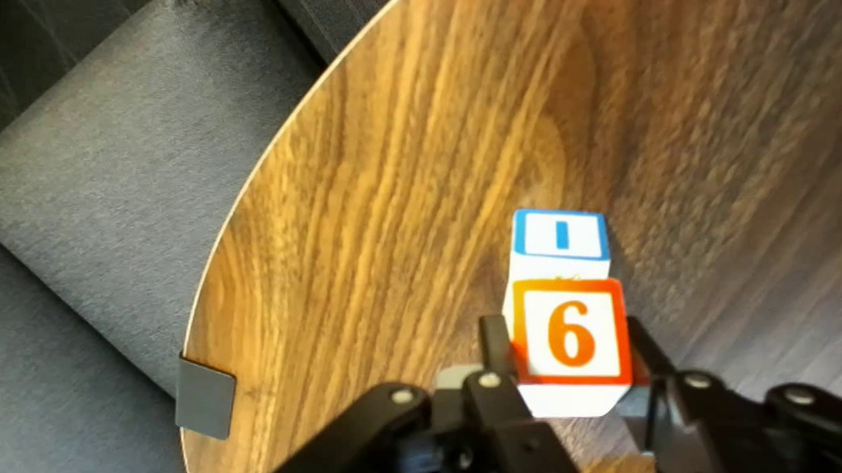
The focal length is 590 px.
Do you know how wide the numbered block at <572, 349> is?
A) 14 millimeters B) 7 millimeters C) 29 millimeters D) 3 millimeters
C
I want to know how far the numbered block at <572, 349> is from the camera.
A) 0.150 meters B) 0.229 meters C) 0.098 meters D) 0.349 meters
A
